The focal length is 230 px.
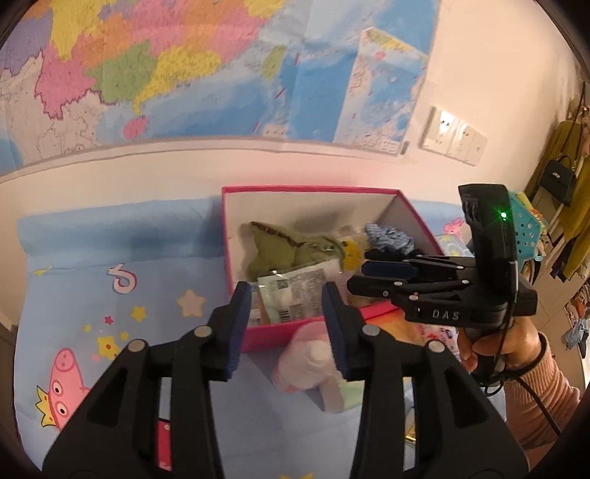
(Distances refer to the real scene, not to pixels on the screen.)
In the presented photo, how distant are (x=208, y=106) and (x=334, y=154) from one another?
7.59 inches

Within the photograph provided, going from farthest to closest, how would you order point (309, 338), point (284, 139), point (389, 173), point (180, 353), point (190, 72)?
point (389, 173) > point (284, 139) > point (190, 72) > point (309, 338) > point (180, 353)

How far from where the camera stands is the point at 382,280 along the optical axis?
0.178 m

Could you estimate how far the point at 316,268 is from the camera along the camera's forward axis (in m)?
0.253

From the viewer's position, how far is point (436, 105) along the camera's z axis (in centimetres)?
28.7

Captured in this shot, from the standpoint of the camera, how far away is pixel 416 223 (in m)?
0.313

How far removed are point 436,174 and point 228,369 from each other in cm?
51.6

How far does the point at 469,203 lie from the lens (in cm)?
15.1

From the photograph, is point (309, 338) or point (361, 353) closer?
point (361, 353)

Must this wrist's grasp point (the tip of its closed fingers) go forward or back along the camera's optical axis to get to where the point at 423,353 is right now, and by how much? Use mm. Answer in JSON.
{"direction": "back", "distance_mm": 70}

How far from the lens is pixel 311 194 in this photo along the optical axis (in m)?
0.308

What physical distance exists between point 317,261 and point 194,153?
0.210m

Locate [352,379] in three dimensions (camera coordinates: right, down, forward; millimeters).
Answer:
(23, 50, 63)

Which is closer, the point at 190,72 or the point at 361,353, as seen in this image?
the point at 361,353

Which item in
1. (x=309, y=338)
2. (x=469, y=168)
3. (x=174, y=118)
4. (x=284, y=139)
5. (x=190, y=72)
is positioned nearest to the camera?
(x=309, y=338)

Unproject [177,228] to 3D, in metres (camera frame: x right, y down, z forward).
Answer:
(-0.159, -0.005, 0.304)

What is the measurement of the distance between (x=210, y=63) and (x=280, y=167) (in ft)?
0.582

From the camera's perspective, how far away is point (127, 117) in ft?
0.671

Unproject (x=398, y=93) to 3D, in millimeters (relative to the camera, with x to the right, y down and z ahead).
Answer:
(171, -210, 267)

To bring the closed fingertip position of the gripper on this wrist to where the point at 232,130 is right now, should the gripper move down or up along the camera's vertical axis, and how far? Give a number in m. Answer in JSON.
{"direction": "up", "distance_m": 0.164}

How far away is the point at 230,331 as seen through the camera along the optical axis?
7.8cm

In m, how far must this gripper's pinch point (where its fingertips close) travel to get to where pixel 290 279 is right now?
0.116

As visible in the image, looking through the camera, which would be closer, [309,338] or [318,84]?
[309,338]

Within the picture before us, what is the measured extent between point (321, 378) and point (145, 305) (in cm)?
22.7

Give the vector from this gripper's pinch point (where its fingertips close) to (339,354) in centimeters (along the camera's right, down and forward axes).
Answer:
(2.0, 1.1, -5.6)

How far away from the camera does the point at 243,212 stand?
30.0 centimetres

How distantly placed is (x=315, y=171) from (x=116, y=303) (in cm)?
34.7
